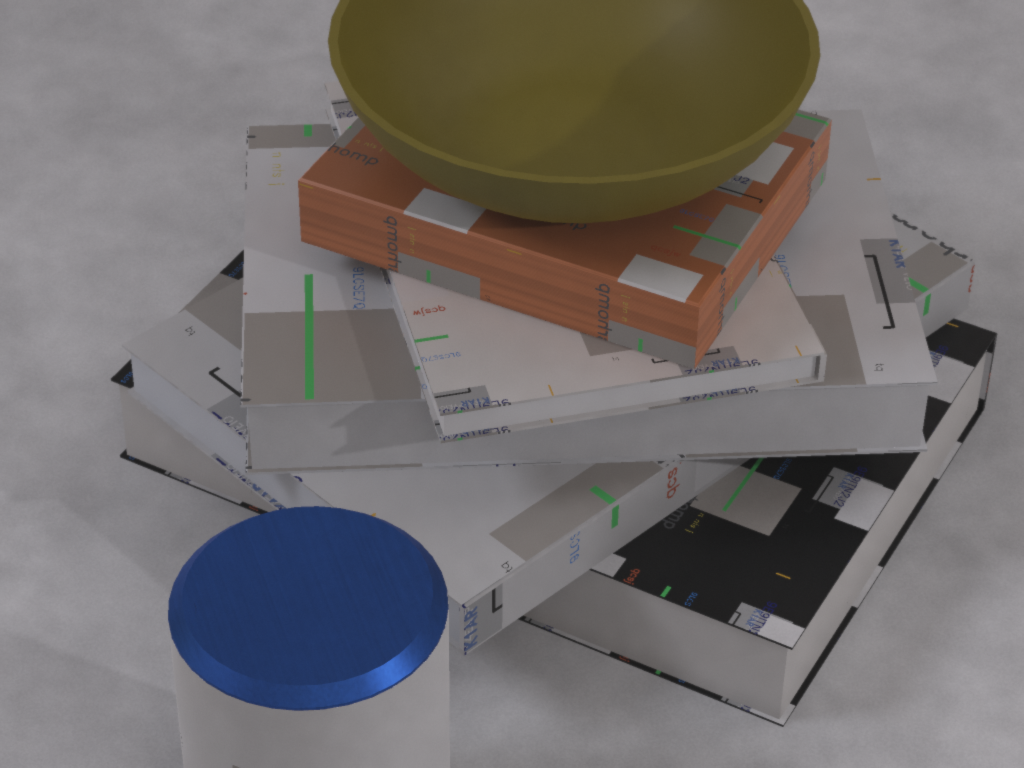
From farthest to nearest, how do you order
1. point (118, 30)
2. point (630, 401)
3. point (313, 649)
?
point (118, 30)
point (630, 401)
point (313, 649)

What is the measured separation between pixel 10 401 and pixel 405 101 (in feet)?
0.637

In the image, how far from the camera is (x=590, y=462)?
2.667ft

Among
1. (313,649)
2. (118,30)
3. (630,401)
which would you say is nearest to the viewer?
(313,649)

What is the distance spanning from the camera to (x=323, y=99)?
105.6cm

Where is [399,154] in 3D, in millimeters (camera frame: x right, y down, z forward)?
(-33, -67, 767)

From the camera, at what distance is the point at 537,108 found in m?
0.835

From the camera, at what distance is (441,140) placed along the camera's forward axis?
820 mm

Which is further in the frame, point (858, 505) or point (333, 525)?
point (858, 505)

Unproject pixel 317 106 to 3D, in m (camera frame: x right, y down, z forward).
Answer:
(-0.078, -0.111, 1.053)

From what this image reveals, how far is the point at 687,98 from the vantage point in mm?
837

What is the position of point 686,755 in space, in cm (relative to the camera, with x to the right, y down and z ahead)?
(5.3, 11.2, 79.8)

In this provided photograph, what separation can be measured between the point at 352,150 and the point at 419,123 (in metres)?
0.023

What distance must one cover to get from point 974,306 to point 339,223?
0.267 meters

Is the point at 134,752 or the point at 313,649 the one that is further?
the point at 134,752

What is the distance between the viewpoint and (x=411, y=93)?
82.6cm

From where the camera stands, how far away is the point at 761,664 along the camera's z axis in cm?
79.7

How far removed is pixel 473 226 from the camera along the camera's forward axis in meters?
0.795

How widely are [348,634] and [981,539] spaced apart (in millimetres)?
272

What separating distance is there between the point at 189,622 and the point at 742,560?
0.654 feet

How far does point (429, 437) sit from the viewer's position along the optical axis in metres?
0.804

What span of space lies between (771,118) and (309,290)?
0.154m
